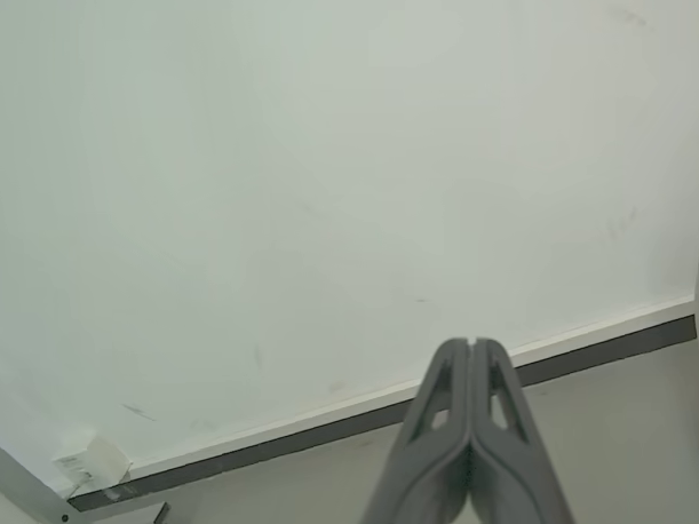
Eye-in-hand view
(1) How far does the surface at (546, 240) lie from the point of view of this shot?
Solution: It's about 678mm away.
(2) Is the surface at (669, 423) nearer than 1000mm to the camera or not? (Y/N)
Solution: Y
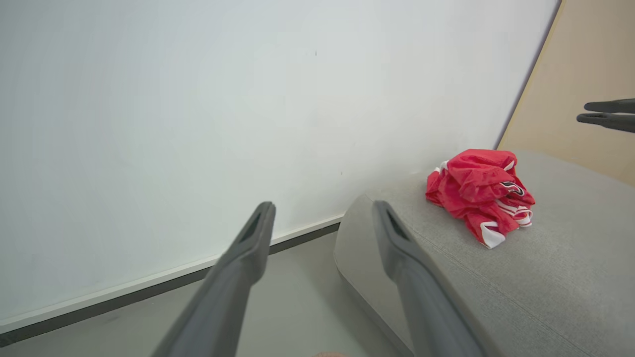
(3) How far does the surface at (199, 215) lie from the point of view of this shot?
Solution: It's about 601mm away.
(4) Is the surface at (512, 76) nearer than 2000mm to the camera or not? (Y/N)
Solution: Y
